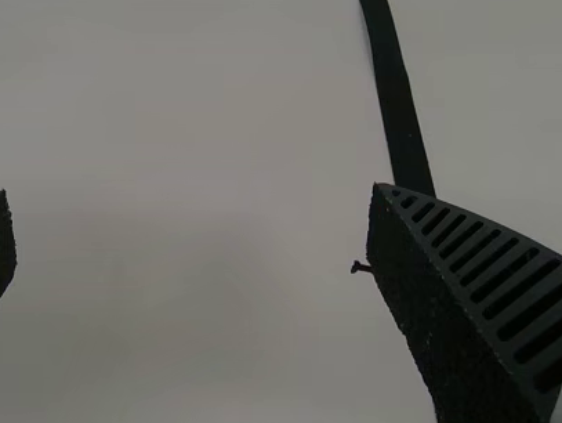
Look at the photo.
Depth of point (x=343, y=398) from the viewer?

Approximately 26.8 centimeters.

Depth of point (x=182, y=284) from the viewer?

Approximately 29.9 centimeters.

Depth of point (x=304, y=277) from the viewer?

Approximately 30.7 centimeters.

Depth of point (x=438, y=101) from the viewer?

Approximately 40.1 centimeters.

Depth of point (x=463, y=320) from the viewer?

Approximately 8.4 centimeters.

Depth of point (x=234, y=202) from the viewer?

Approximately 33.5 centimeters.

